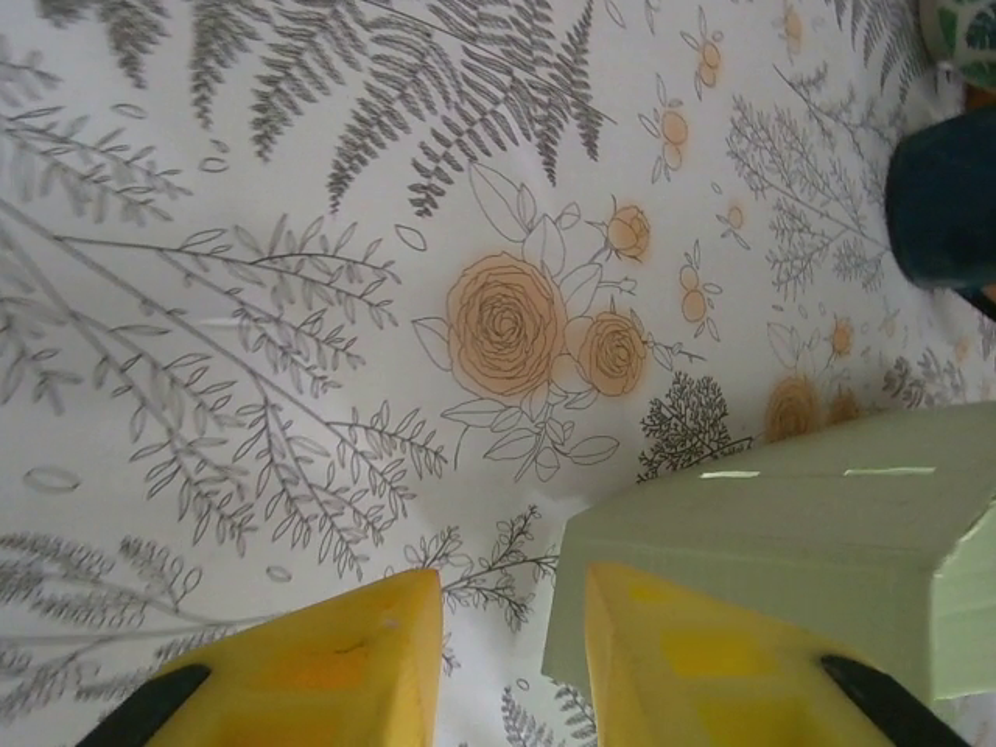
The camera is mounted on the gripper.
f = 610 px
move needed by the fingertips to reach the green-patterned bowl at pixel column 959, row 27, gripper frame
A. left by 0.22 metres, down by 0.10 metres, forward by 0.27 metres
B. left by 0.22 metres, up by 0.10 metres, forward by 0.27 metres
C. right by 0.22 metres, up by 0.10 metres, forward by 0.27 metres
D. right by 0.22 metres, down by 0.10 metres, forward by 0.27 metres
C
